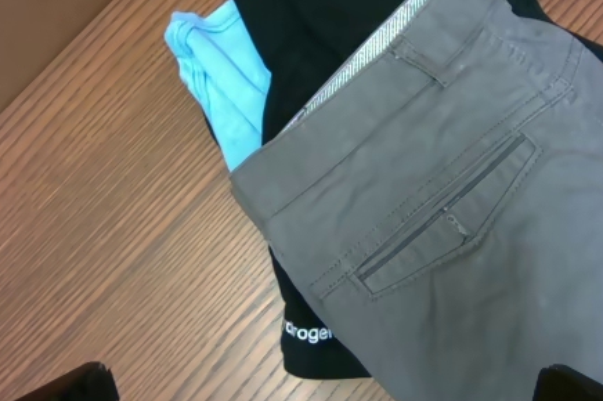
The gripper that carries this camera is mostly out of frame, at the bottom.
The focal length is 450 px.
the black garment at [328, 343] left-right offset from the fingertips (cm) = 0.2 to the right
measured depth of the black garment at [328, 343] (cm) = 28.3
the sky-blue garment at [217, 79] gripper-relative location (cm) = 7.8 to the left, then 3.2 up, then 26.1 forward
L/R offset from the jaws to the grey trousers at [535, 226] (cm) = 11.8 to the right
the grey trousers at [535, 226] distance along gripper axis (cm) = 15.7
